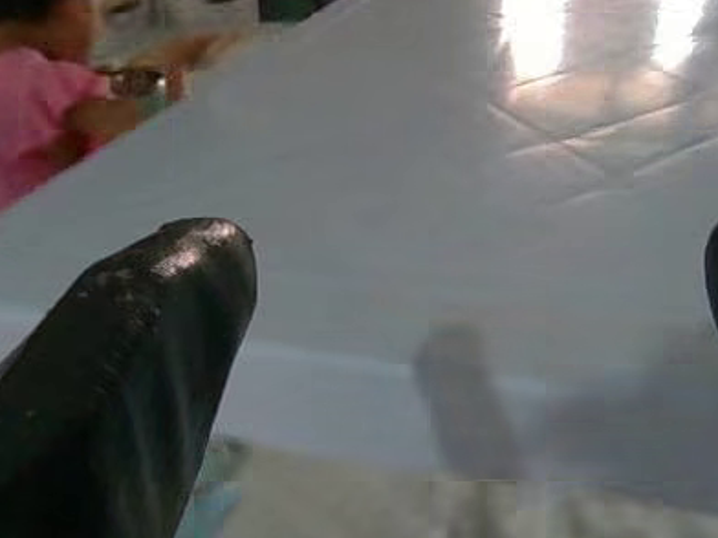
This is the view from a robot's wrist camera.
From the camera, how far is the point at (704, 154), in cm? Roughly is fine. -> Somewhere near 32 cm.
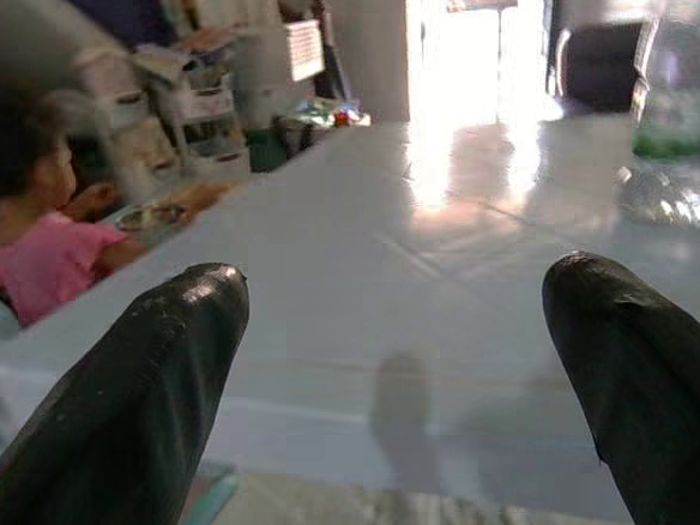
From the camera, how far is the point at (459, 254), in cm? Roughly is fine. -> Somewhere near 35 cm.
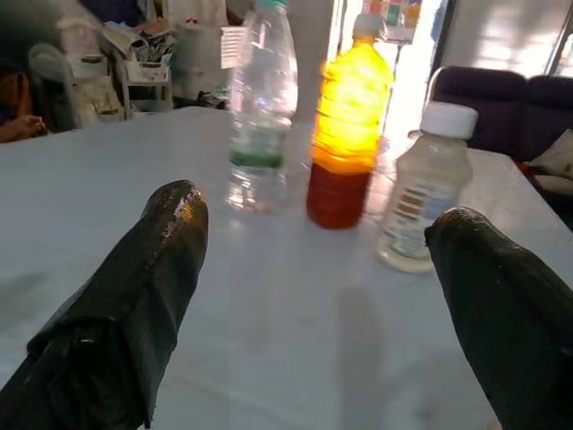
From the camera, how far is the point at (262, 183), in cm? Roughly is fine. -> Somewhere near 38 cm.
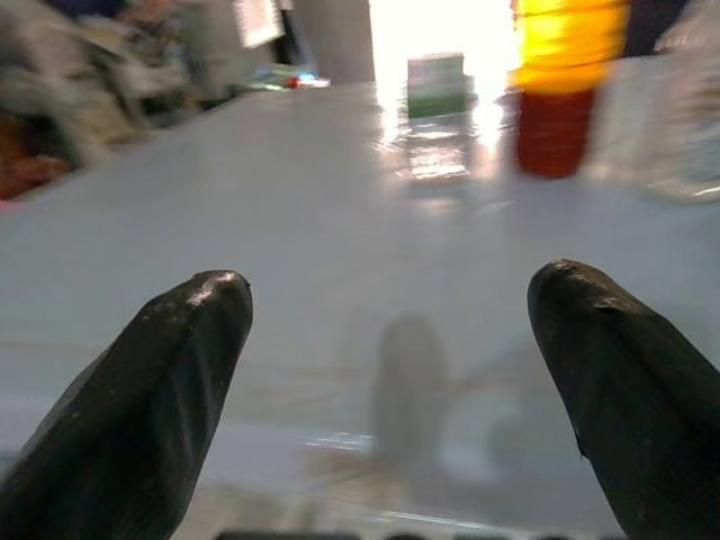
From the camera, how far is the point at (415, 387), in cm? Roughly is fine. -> Somewhere near 17 cm.
